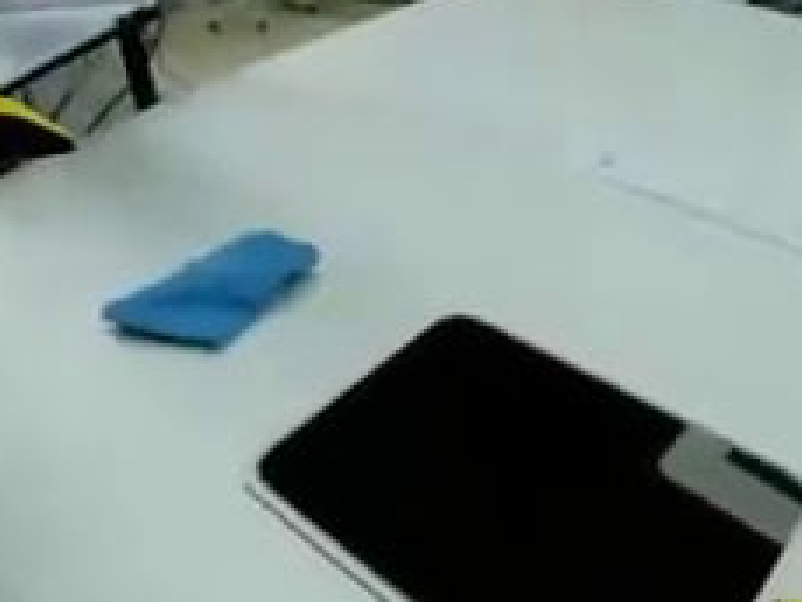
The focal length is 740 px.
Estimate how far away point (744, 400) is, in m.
0.335
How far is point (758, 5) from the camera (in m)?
1.756
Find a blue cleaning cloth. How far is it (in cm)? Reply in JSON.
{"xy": [225, 288], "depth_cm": 46.3}
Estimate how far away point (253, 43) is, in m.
3.417
